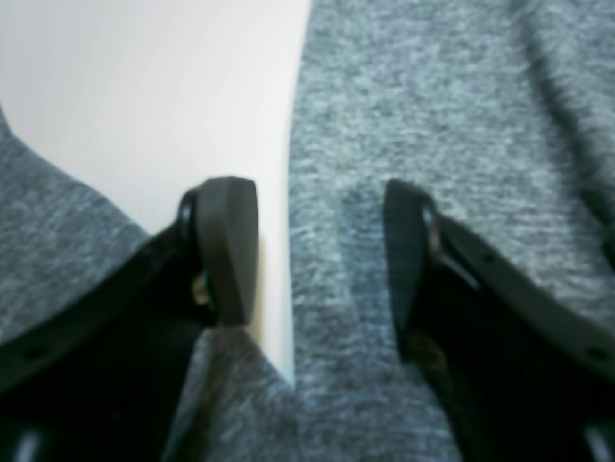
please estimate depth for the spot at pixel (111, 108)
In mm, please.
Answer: 154 mm.
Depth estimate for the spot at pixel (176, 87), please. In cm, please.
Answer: 15.3 cm.
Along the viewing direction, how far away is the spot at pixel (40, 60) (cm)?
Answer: 16.9 cm.
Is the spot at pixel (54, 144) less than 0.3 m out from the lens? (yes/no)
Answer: Yes.
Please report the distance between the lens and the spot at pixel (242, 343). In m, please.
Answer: 0.106 m.
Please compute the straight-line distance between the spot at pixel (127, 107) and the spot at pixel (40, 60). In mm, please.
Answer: 59 mm.
